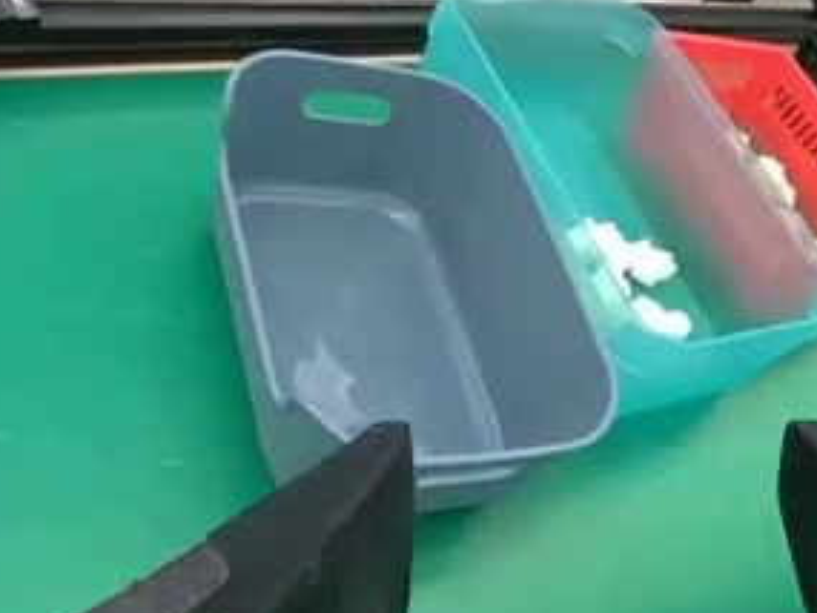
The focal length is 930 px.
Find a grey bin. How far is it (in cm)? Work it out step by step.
Pixel: (405, 307)
Opposite edges: (234, 309), (552, 237)
Apparent size = √((552 - 234)² + (309 - 237)²) = 326 px
Actual size ≈ 11.1 cm
Distance = focal length × actual size / apparent size = 930 × 11.1 / 326 = 31.7 cm
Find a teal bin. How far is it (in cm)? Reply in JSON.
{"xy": [566, 58], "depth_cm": 45.4}
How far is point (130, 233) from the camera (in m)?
0.310
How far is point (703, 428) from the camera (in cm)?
39.3
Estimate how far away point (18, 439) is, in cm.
25.2
